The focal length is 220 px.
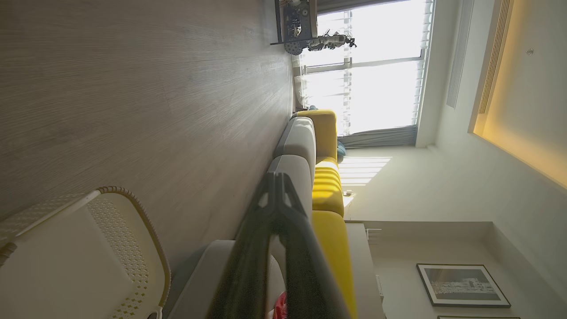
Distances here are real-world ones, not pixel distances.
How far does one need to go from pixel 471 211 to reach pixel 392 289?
147.2 centimetres

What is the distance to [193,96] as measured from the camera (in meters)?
0.87

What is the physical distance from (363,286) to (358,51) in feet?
11.65

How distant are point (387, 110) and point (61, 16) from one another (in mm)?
4465

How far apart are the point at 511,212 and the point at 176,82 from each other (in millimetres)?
3570

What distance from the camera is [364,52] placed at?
374.4 centimetres

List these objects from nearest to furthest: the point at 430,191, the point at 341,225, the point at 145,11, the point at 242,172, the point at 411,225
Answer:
1. the point at 145,11
2. the point at 242,172
3. the point at 341,225
4. the point at 411,225
5. the point at 430,191

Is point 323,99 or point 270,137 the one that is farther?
point 323,99

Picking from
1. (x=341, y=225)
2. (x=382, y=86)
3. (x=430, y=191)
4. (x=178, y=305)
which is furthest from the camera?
(x=382, y=86)

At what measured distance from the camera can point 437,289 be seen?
2.02 m

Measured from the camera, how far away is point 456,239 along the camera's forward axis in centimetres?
251.2

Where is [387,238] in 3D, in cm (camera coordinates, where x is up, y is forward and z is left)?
(-102.6, 258.0, -126.7)

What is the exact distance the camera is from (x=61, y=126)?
411 mm

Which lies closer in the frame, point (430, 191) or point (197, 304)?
point (197, 304)

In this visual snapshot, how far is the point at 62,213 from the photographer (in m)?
0.28

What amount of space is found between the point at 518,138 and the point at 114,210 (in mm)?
3881

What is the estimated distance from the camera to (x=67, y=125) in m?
0.42

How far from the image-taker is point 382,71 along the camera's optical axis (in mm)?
3836

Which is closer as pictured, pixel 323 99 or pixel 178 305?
pixel 178 305

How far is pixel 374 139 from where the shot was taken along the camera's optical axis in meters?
4.33

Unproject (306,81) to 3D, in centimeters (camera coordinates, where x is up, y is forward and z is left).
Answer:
(133.9, 404.7, -45.7)

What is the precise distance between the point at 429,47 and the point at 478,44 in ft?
2.40

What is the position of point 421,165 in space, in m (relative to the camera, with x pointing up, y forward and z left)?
(-0.214, 3.584, -2.339)
